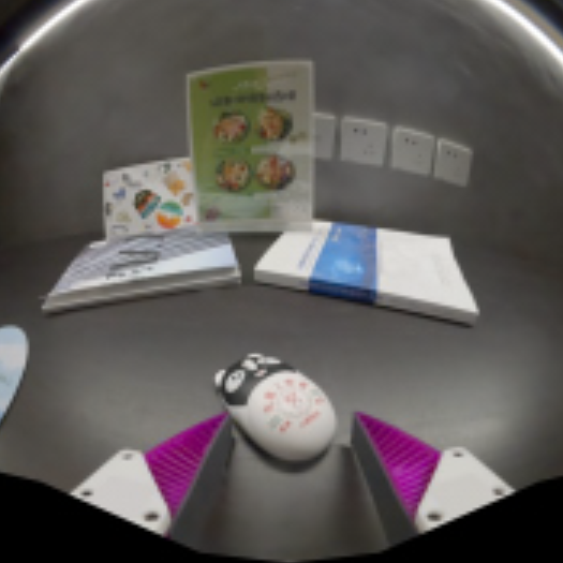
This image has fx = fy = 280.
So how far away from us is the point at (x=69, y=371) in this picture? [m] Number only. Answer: 0.215
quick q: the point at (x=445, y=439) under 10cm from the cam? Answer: No.
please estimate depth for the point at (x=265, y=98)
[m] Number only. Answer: 0.385
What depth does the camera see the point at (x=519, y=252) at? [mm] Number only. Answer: 548
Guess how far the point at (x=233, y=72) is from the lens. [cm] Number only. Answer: 36.1
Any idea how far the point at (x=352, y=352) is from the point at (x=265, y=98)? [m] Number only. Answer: 0.399
